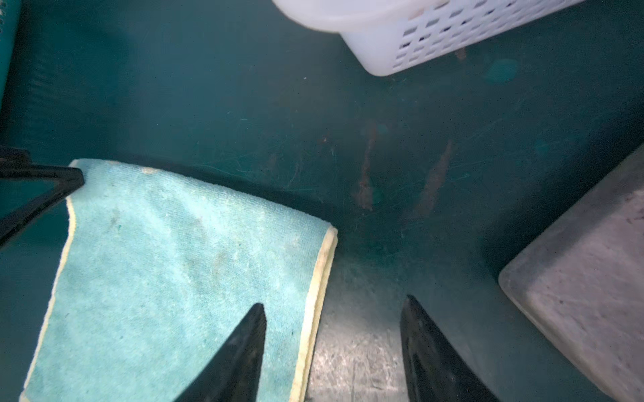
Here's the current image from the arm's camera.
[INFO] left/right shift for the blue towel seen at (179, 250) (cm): left by 12
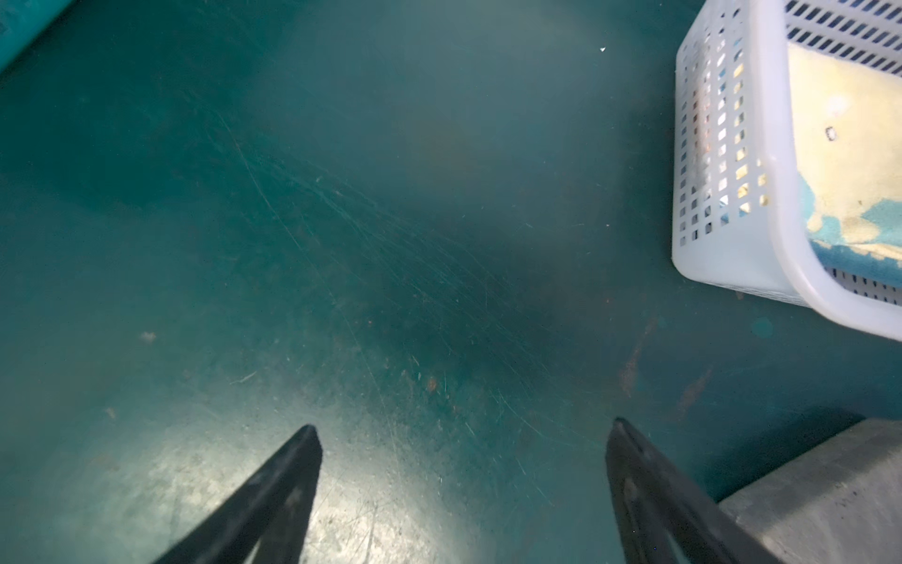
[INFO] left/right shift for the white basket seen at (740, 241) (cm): right by 16
